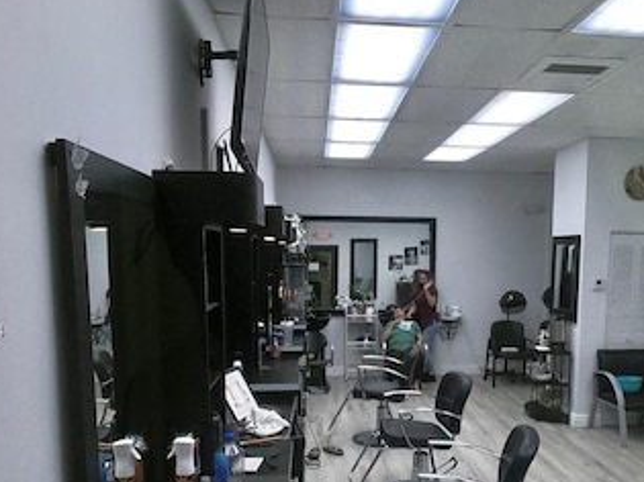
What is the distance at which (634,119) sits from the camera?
513cm

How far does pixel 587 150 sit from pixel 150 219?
5.31 meters

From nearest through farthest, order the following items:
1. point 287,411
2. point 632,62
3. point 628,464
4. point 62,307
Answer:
point 62,307, point 287,411, point 632,62, point 628,464

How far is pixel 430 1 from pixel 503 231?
20.2 ft

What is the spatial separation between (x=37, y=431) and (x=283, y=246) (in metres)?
3.20

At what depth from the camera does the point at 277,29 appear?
11.3 ft

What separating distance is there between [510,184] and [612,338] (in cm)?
330

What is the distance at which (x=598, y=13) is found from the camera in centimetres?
297

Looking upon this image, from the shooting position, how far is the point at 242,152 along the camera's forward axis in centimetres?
228

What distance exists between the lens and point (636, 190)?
19.7ft

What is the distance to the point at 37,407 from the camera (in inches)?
42.2

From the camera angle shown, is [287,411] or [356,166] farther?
[356,166]

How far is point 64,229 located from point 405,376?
417cm

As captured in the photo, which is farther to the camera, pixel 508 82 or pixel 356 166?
pixel 356 166

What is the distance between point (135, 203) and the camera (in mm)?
1686

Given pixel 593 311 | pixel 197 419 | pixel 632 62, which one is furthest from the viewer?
pixel 593 311

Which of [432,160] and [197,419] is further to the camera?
[432,160]

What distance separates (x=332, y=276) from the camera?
28.1 feet

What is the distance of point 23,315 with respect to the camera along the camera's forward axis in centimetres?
104

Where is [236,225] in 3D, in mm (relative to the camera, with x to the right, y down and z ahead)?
(-266, -35, 2014)

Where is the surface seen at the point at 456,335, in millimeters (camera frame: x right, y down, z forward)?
(2025, 1428, 8553)

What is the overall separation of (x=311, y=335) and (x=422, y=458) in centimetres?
245

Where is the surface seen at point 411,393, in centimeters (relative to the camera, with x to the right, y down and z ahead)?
(69, 117, 435)
